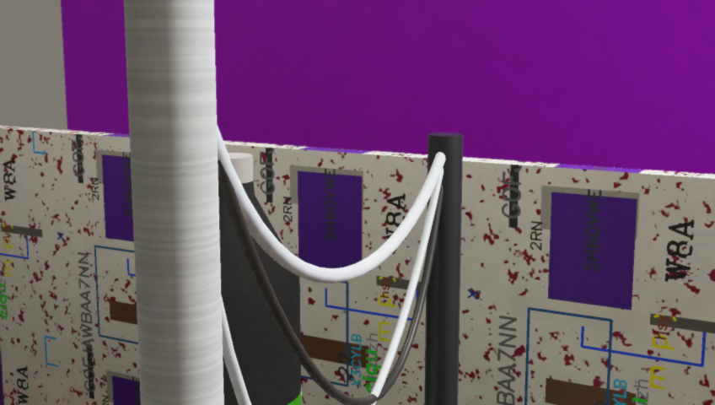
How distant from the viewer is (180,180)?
28.2 cm

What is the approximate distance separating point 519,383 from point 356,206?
0.201 m

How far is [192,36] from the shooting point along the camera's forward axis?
0.910ft

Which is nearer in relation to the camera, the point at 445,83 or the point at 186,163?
the point at 186,163

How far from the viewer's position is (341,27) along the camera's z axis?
4.370 m

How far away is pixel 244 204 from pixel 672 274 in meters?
0.466

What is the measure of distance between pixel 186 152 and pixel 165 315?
0.050 meters

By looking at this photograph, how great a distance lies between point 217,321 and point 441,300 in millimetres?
283

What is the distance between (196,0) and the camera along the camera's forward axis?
277 mm

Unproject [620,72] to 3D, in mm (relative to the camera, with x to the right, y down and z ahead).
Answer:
(975, -482, 3563)

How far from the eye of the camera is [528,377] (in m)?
0.776

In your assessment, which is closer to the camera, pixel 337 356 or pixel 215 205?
pixel 215 205

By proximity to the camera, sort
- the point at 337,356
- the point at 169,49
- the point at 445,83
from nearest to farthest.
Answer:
1. the point at 169,49
2. the point at 337,356
3. the point at 445,83

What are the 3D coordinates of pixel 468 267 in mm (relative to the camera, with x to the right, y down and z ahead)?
(91, 53, 787)

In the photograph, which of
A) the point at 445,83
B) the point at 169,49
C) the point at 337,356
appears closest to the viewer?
the point at 169,49

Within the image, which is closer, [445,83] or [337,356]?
[337,356]

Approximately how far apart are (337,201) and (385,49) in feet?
11.360

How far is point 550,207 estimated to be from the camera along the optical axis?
2.444 feet

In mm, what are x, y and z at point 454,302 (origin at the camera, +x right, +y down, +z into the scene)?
(57, 59, 567)

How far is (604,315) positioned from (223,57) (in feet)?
14.166

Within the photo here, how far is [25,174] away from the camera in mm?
1020

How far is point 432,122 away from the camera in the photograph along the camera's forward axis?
4126 mm

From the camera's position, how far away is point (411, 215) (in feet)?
1.664
